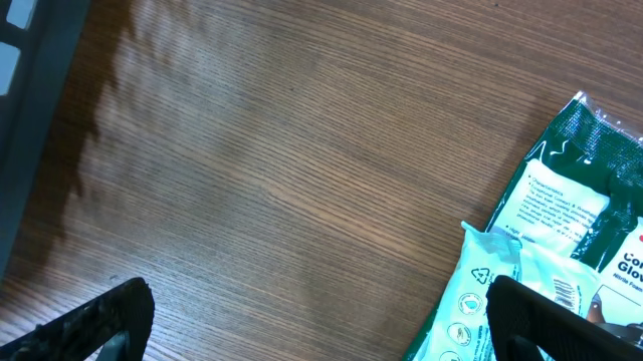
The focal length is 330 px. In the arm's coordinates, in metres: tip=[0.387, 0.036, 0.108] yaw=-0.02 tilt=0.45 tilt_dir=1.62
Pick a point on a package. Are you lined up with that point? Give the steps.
Package: pixel (494, 256)
Spot straight below the gripper: (327, 232)
Gap right in the image ≈ 0.094 m
Gap up in the image ≈ -0.007 m
Image right, in the arm's axes = (cos(yaw), sin(yaw)) = (cos(-0.02), sin(-0.02)) = (1.000, -0.020)
Image up, in the arm's axes = (-sin(yaw), cos(yaw)) = (0.020, 1.000)
Move = gap right · image right + gap up · image up = 0.094 · (1.000, -0.020) + (-0.007) · (0.020, 1.000) = (0.094, -0.009) m
New position = tip + move = (0.387, 0.036) + (0.094, -0.009) = (0.481, 0.027) m
Length of the move = √(0.094² + (-0.009)²) = 0.094 m
Lined up (within 0.02 m)? 0.094 ≥ 0.02, so no
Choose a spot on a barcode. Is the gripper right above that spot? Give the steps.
Barcode: pixel (566, 295)
Spot straight below the gripper: (327, 232)
Gap right in the image ≈ 0.136 m
Gap up in the image ≈ -0.029 m
Image right, in the arm's axes = (cos(yaw), sin(yaw)) = (cos(-0.02), sin(-0.02)) = (1.000, -0.020)
Image up, in the arm's axes = (-sin(yaw), cos(yaw)) = (0.020, 1.000)
Move = gap right · image right + gap up · image up = 0.136 · (1.000, -0.020) + (-0.029) · (0.020, 1.000) = (0.135, -0.032) m
New position = tip + move = (0.387, 0.036) + (0.135, -0.032) = (0.522, 0.004) m
Length of the move = √(0.135² + (-0.032)²) = 0.139 m
Lined up (within 0.02 m)? 0.139 ≥ 0.02, so no
